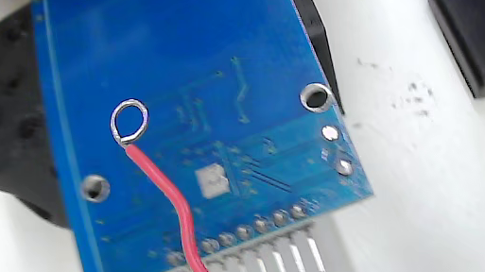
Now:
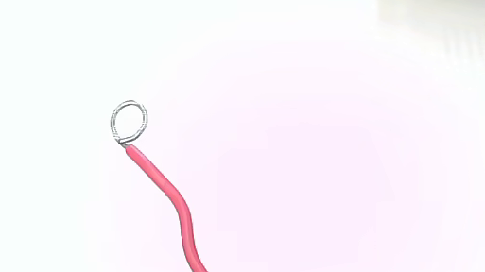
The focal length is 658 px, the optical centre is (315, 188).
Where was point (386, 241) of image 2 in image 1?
out of view
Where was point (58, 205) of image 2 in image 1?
out of view
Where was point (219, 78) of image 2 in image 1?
out of view
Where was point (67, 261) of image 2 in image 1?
out of view
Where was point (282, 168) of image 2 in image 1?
out of view
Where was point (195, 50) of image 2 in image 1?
out of view
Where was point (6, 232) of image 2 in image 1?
out of view
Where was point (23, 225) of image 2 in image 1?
out of view
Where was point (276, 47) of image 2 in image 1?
out of view
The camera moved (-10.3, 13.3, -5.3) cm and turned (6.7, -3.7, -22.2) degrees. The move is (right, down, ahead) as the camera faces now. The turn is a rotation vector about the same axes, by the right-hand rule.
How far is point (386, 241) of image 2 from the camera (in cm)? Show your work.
Match in image 1: out of view, so can't triangulate
Estimated depth ~ 24.8 cm
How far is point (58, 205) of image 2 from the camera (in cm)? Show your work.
Match in image 1: out of view, so can't triangulate
Estimated depth ~ 26.1 cm
